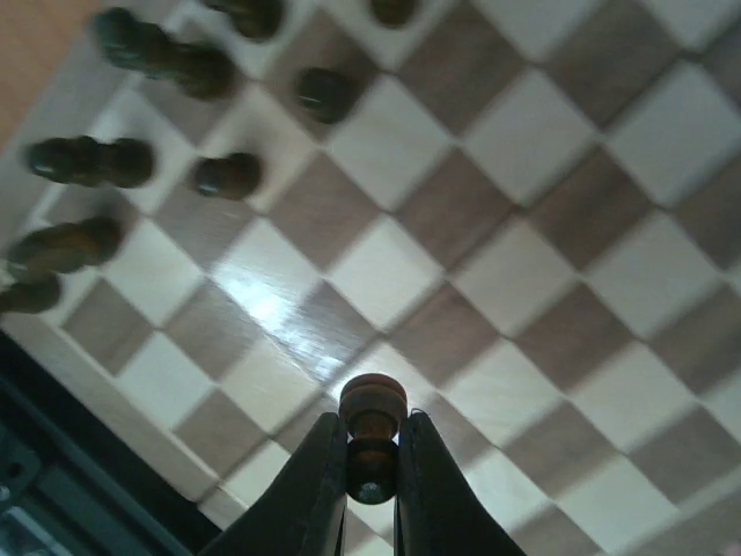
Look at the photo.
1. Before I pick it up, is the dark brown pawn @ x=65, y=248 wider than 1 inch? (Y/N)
N
